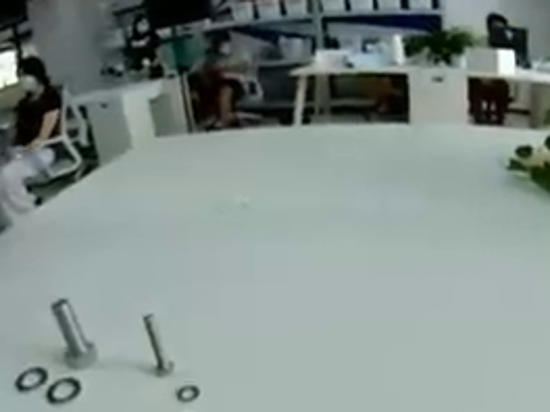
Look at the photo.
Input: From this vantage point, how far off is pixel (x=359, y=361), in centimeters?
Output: About 35.6 centimeters
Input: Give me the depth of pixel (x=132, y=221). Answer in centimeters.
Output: About 71.5 centimeters
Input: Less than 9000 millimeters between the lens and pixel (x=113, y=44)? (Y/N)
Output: Y
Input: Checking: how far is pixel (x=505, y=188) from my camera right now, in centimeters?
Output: About 70.5 centimeters
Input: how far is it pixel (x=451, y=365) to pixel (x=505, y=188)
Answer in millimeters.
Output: About 478 millimeters
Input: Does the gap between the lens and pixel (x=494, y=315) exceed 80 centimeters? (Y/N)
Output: N
